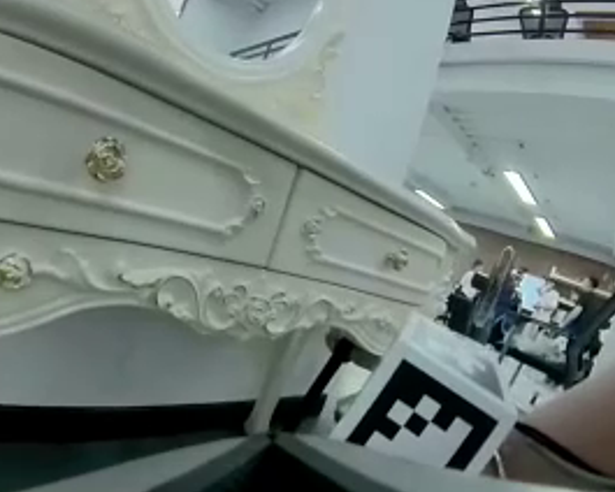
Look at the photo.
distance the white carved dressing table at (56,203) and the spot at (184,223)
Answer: 0.112m.
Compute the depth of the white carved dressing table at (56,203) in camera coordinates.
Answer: 0.209m.
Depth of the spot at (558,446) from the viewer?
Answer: 0.157m.
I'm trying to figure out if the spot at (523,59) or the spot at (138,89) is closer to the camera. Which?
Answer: The spot at (138,89).
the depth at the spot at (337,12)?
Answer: 0.806m.
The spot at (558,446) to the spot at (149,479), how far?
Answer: 0.204m.
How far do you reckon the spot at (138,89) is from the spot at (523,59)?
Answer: 3.211m.
